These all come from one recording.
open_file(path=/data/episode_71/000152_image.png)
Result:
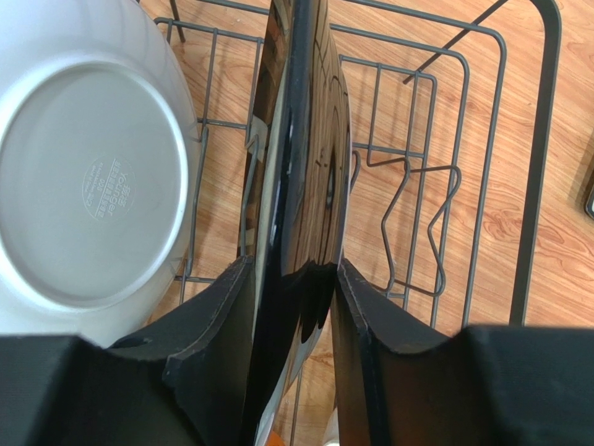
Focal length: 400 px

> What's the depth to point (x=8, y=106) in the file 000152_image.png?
13.6 cm.
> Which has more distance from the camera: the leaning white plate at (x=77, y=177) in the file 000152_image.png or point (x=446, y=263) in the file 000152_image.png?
Point (x=446, y=263) in the file 000152_image.png.
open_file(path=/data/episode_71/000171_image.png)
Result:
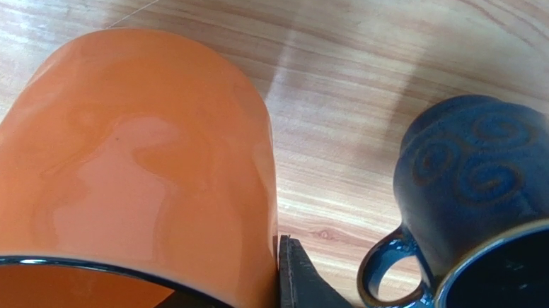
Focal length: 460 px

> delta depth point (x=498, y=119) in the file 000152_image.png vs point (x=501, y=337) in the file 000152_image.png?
30.7 cm.
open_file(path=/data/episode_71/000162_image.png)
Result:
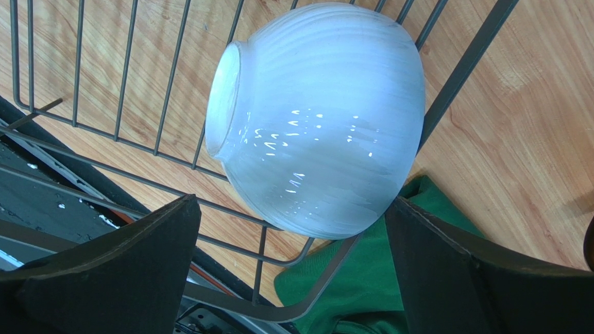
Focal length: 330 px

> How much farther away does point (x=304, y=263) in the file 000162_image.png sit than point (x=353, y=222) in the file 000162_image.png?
16.7 cm.
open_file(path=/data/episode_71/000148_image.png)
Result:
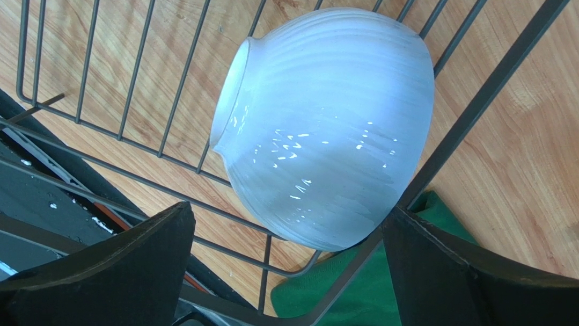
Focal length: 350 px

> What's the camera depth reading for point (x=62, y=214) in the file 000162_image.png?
30.7 cm.
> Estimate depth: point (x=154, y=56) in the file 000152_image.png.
20.5 cm.
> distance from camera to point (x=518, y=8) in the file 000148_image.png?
21.6 cm.
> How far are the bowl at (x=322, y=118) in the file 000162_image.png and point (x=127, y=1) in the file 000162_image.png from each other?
18.1 cm.
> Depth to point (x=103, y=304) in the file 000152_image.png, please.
18.6 cm.
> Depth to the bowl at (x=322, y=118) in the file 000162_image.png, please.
12.1 cm.
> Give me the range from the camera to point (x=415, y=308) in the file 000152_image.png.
33.4 cm.
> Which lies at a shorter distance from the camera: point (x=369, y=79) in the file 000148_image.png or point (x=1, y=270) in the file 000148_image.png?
Point (x=369, y=79) in the file 000148_image.png.
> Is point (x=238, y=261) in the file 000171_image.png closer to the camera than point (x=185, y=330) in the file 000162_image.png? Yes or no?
Yes.
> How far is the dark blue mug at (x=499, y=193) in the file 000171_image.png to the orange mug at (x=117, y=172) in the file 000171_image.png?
10.9 cm.
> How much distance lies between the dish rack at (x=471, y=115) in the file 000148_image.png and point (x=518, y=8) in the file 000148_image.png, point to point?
13.3 cm.
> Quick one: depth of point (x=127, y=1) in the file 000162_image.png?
21.7 cm.
